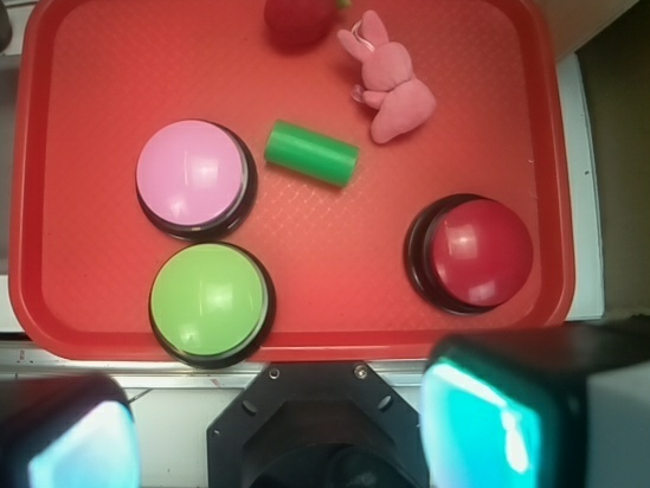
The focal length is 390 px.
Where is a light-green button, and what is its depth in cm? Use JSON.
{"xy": [210, 297], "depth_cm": 24.4}
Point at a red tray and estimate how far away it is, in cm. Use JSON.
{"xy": [78, 72], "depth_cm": 28.8}
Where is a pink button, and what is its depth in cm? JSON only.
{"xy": [195, 173], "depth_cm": 25.2}
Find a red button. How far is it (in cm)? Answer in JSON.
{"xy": [478, 251], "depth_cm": 24.3}
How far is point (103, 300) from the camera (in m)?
0.278
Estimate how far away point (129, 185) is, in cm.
28.3
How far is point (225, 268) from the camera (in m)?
0.249
